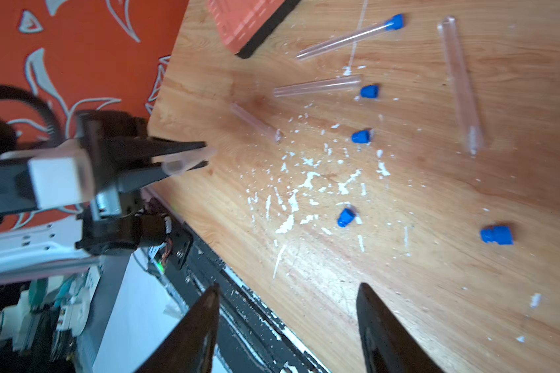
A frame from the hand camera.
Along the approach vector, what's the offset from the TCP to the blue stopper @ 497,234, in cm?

Around 9.4 centimetres to go.

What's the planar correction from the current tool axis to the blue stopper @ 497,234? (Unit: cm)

The gripper should go 18.8 centimetres right and 5.1 centimetres down.

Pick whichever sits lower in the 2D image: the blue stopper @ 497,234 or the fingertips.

In the 2D image, the fingertips appear lower than the blue stopper @ 497,234.

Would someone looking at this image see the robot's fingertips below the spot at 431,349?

No.

